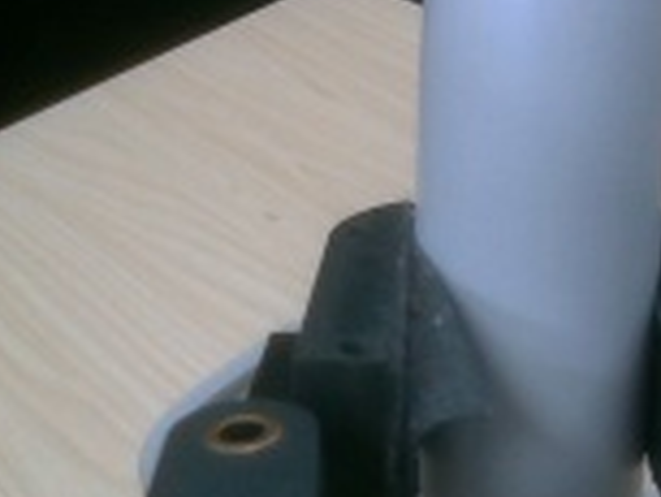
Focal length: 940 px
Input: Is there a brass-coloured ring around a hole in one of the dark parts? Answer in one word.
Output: Yes
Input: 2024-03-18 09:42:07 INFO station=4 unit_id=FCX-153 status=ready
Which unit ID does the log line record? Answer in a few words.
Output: Unit ID FCX-153
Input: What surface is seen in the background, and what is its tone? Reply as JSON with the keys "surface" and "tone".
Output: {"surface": "wood-grain tabletop", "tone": "light"}
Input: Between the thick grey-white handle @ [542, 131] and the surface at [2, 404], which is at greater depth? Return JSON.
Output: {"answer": "surface at [2, 404]"}
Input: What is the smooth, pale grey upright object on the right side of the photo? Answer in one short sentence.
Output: It is a thick, cylindrical object that looks like a tube or handle.
